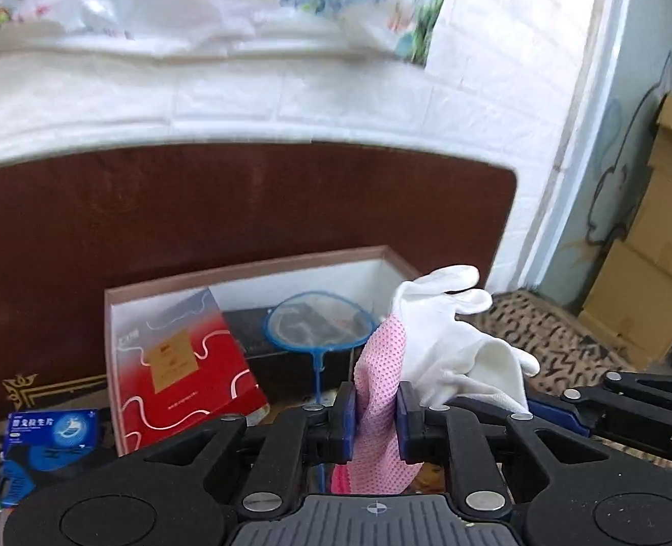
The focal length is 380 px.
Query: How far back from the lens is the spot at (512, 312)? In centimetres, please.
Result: Roughly 59 centimetres.
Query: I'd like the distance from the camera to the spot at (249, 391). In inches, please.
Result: Its depth is about 9 inches.
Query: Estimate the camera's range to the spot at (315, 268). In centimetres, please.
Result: About 40 centimetres from the camera.
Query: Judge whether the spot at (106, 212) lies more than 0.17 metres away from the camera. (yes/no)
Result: Yes
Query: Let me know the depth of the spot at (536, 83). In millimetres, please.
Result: The depth is 523 millimetres.
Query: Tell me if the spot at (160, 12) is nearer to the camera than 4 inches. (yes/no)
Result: No
